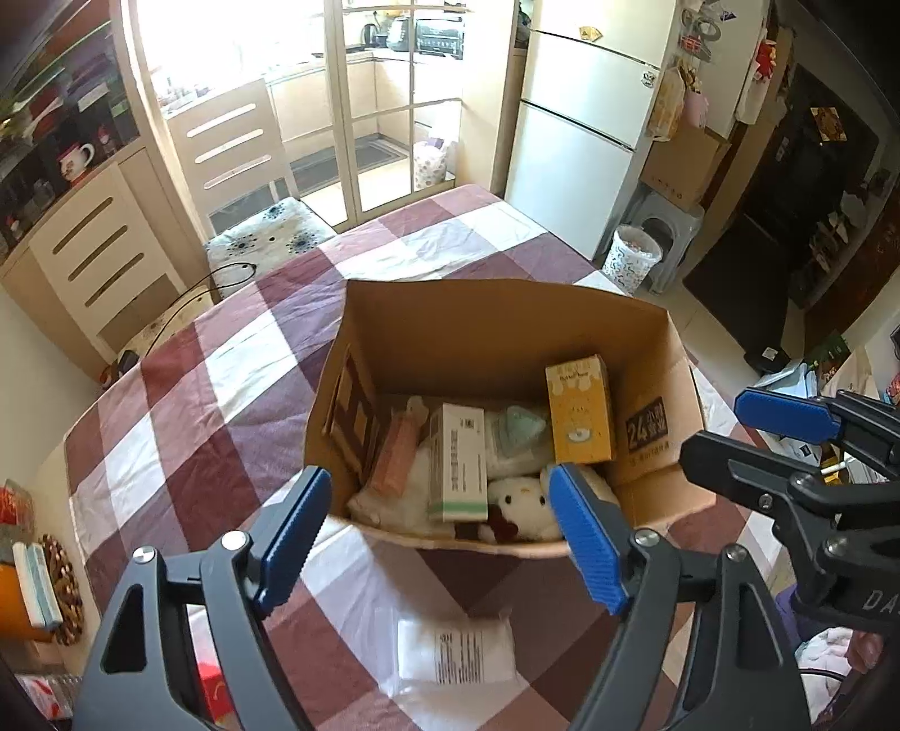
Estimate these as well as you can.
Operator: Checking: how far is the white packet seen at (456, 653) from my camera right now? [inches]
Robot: Approximately 8.1 in.
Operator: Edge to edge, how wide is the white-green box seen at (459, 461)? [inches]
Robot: That'd be about 1.6 in.
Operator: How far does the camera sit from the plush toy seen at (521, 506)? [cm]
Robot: Roughly 25.2 cm.
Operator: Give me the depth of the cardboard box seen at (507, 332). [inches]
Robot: The cardboard box seen at (507, 332) sits about 9.7 in away.
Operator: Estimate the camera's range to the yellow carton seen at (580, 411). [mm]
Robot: The depth is 249 mm.
